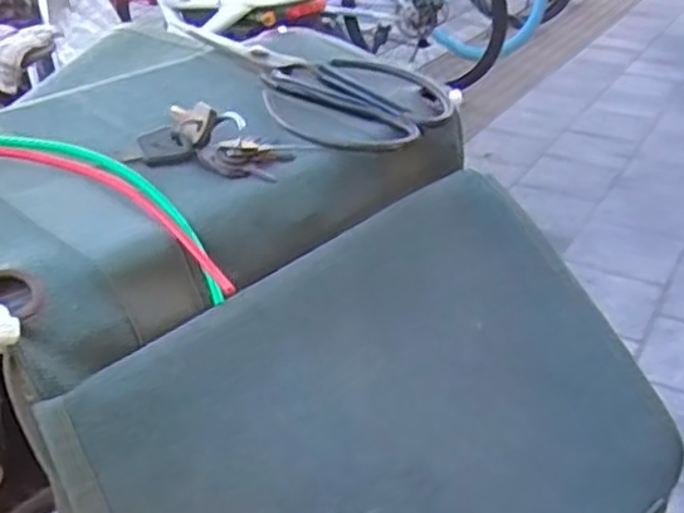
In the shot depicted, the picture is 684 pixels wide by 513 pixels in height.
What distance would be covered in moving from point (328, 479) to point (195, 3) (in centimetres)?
186.0

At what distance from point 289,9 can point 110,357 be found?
5.431 feet

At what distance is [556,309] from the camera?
0.481m

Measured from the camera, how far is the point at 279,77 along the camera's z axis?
0.477 metres

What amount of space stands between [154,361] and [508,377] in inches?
8.83

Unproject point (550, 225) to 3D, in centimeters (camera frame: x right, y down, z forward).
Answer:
(60.9, -9.0, 230.5)

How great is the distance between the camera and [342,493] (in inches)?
14.39

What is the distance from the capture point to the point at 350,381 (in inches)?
15.37

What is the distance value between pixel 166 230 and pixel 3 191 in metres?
0.079

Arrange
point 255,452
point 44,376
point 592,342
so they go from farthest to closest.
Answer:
1. point 592,342
2. point 255,452
3. point 44,376

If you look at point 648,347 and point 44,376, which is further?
point 648,347

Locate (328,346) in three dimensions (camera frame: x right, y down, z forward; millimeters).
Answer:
(-7, 45, 387)

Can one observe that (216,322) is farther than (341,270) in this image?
No

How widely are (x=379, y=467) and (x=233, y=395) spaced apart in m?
0.094

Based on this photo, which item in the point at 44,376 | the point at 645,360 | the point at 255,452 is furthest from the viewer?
the point at 645,360

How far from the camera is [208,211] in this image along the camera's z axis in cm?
36.3

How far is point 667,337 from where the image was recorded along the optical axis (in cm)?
168.2

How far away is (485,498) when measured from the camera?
432 mm

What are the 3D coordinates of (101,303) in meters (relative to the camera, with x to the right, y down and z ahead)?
(-0.097, 0.019, 0.310)

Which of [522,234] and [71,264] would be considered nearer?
[71,264]

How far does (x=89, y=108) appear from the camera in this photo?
43.2cm

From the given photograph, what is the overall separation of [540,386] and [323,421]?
0.517 feet

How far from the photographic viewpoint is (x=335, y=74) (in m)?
0.488
